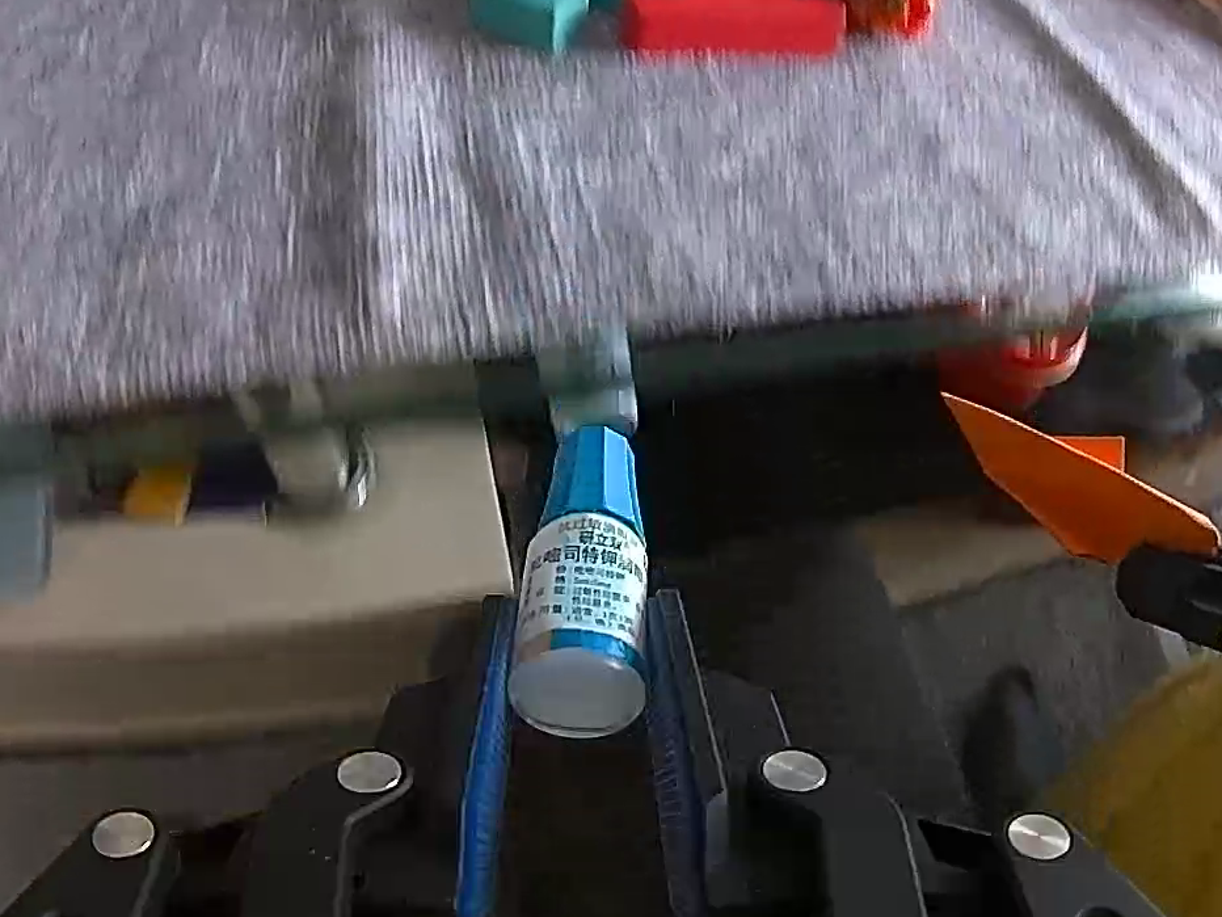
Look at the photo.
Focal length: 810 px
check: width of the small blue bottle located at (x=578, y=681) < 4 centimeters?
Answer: yes
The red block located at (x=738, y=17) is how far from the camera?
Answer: 24.8 centimeters
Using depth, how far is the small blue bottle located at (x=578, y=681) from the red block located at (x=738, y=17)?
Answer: 23.0 centimeters
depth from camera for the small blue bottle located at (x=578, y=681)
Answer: 10.4 centimeters
